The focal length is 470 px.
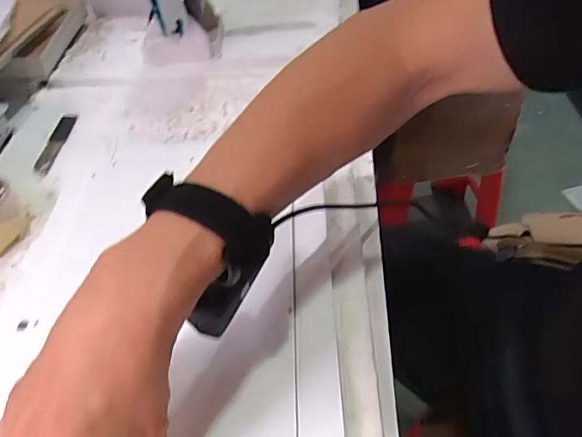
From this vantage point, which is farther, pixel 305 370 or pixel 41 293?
pixel 41 293

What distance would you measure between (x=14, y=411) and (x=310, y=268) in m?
0.22

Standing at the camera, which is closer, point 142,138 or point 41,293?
point 41,293

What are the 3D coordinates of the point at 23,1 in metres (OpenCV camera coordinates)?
(-0.398, -0.322, 0.686)

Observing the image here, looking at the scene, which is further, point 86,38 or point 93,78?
point 86,38

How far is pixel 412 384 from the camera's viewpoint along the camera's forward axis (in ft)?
1.78

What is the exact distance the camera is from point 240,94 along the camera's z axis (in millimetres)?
576

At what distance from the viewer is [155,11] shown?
23.58 inches

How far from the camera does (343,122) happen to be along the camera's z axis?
279mm

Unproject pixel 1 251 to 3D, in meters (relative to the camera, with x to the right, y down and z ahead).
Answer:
(-0.267, 0.030, 0.425)

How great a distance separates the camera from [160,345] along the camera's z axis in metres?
0.22

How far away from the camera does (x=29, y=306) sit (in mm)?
369

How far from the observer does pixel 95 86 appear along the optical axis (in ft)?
2.06

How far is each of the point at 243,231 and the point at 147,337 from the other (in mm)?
70

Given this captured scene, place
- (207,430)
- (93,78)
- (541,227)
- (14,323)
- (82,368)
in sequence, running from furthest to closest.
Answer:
(93,78)
(541,227)
(14,323)
(207,430)
(82,368)

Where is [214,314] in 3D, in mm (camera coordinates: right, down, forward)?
(-47, 58, 285)

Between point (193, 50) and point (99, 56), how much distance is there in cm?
16.3

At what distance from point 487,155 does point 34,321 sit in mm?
988

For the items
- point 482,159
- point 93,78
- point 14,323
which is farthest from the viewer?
point 482,159

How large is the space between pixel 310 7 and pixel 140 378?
697mm

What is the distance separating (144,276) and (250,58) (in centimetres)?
50.3

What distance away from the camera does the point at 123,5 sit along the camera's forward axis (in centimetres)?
76.2

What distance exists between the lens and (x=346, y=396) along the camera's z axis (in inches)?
12.27
